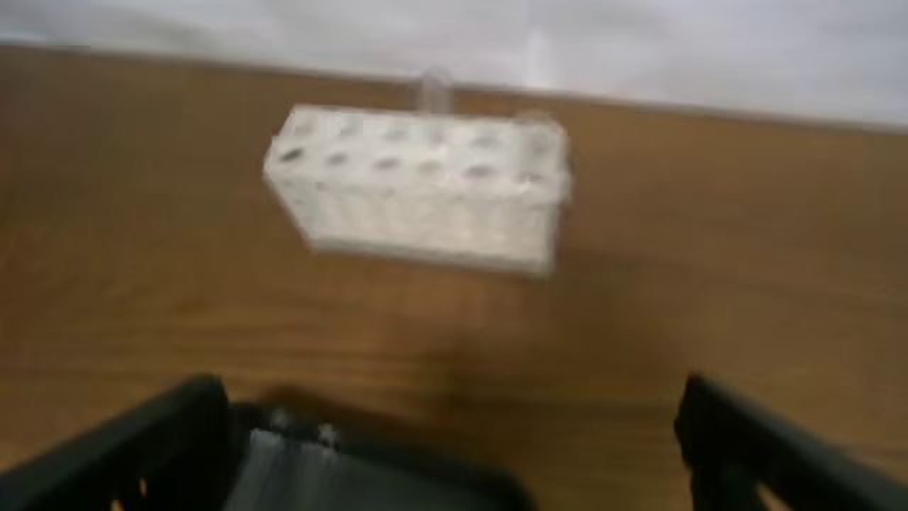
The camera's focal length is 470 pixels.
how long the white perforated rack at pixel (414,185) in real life Roughly 182 mm
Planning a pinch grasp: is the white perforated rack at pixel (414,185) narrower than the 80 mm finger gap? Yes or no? No
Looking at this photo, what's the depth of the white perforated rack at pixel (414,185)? Roughly 274 mm
